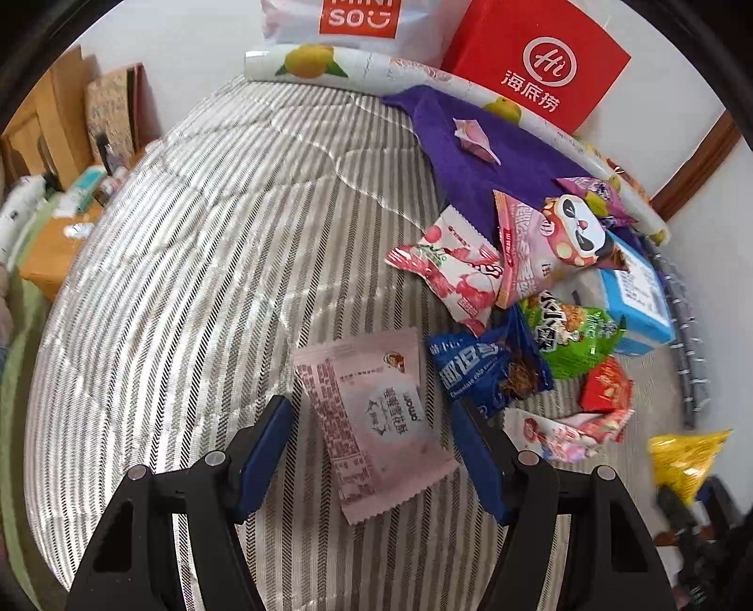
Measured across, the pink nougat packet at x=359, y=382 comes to 43mm.
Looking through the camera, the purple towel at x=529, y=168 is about 289mm away.
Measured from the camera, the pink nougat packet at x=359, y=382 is 119mm away.
